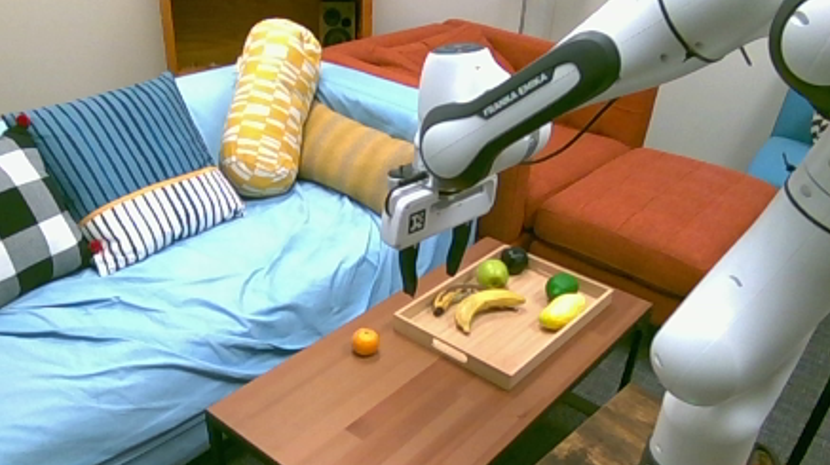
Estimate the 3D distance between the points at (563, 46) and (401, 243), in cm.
35.5
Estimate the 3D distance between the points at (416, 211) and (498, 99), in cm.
24.7
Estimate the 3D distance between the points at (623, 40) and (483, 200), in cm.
39.6
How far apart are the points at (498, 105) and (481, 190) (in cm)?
29.6
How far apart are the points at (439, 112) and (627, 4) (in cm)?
22.1
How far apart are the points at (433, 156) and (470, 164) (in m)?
0.044
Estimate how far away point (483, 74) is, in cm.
90.4
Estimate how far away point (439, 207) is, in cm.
103.8
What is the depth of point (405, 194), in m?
0.991
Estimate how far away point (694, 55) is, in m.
0.704
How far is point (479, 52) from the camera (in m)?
0.913
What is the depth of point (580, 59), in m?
0.724
